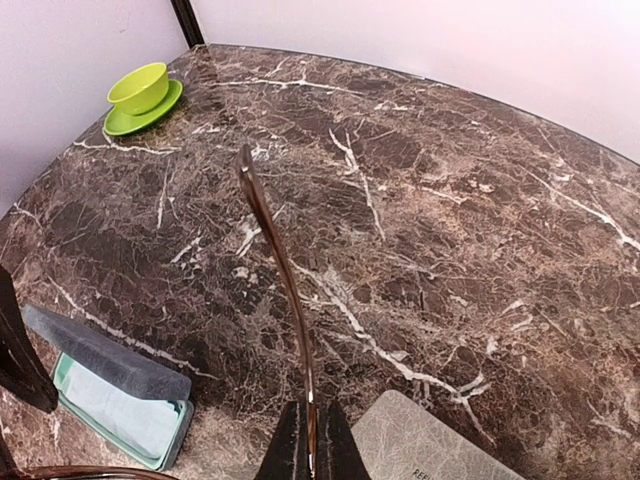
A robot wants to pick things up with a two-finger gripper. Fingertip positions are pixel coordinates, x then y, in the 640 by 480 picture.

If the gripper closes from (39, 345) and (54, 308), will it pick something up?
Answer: No

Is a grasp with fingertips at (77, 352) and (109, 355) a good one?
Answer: No

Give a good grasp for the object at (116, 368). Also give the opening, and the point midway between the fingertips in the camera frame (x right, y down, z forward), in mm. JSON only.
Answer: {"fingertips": [[84, 377], [103, 331]], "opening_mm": 42, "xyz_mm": [-170, 89, 221]}

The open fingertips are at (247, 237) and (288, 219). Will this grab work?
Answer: Yes

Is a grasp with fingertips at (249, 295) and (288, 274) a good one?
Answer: No

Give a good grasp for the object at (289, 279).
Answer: [[255, 245], [289, 232]]

